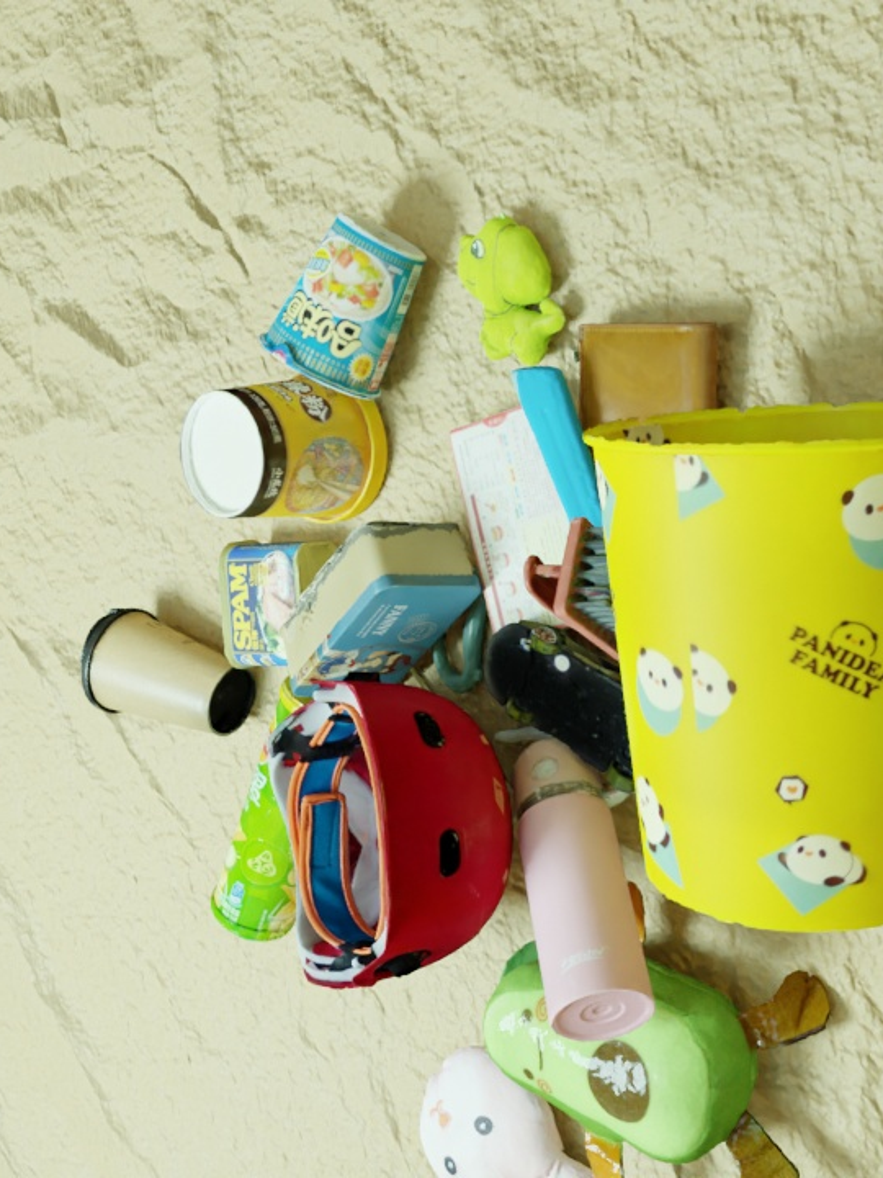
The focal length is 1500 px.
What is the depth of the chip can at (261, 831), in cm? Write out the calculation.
Opposite edges: (284, 680), (276, 938)
Physical size across the view ≈ 20.2 cm
Size in the image = √((284 − 276)² + (938 − 680)²) = 258 px
Distance = focal length × physical size / size in the image = 1500 × 20.2 / 258 = 117.4 cm
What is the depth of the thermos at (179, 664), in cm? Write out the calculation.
Opposite edges: (81, 652), (255, 689)
Physical size across the view ≈ 14.9 cm
Size in the image = √((255 − 81)² + (689 − 652)²) = 178 px
Distance = focal length × physical size / size in the image = 1500 × 14.9 / 178 = 125.6 cm
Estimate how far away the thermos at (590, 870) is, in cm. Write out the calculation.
Opposite edges: (548, 737), (602, 1041)
Physical size across the view ≈ 20.0 cm
Size in the image = √((602 − 548)² + (1041 − 737)²) = 309 px
Distance = focal length × physical size / size in the image = 1500 × 20.0 / 309 = 97.1 cm
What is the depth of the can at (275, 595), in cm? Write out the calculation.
Opposite edges: (277, 542), (277, 668)
Physical size across the view ≈ 9.9 cm
Size in the image = 668 − 542 = 126 px
Distance = focal length × physical size / size in the image = 1500 × 9.9 / 126 = 117.9 cm
